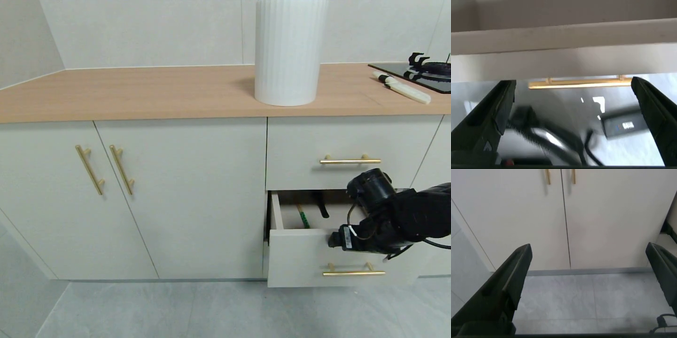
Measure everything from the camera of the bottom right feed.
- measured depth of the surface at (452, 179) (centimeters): 51.2
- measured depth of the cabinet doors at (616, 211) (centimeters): 58.1
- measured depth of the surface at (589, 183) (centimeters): 51.1
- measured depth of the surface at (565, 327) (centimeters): 74.7
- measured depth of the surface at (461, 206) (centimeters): 57.5
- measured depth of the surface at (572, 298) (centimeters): 84.5
